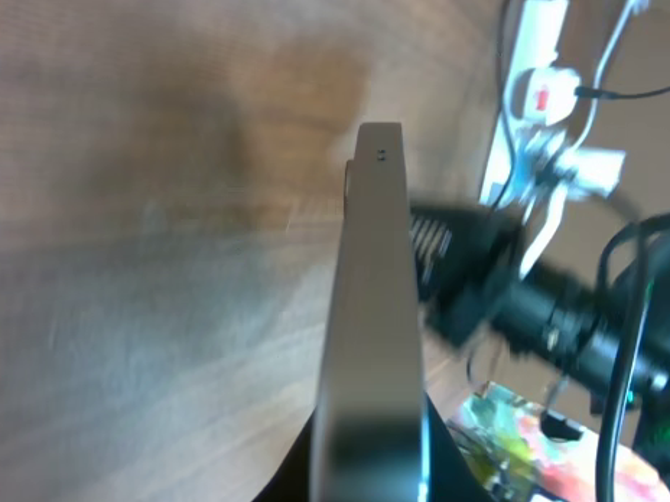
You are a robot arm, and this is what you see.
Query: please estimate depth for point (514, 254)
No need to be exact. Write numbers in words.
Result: twenty-five centimetres
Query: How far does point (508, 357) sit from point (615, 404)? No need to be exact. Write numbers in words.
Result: eighty-one centimetres
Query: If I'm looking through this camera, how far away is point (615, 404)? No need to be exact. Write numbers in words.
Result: twenty-two centimetres
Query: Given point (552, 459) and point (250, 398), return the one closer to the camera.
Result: point (250, 398)
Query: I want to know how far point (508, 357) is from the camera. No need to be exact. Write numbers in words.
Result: ninety-eight centimetres
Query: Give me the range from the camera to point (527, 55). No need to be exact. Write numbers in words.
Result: forty-one centimetres
